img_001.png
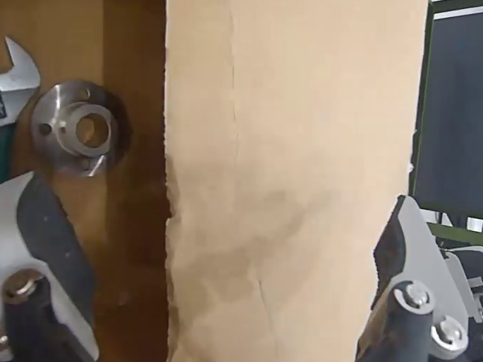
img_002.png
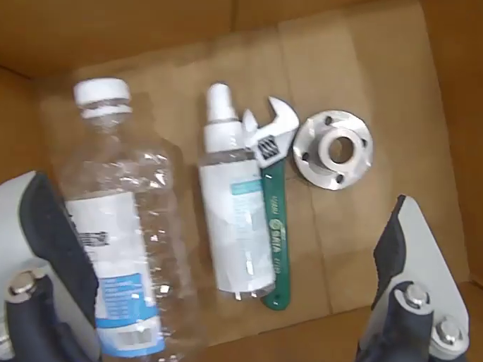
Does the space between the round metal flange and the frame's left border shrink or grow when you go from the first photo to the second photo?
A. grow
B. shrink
A. grow
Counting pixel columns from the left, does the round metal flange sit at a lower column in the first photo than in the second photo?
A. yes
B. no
A. yes
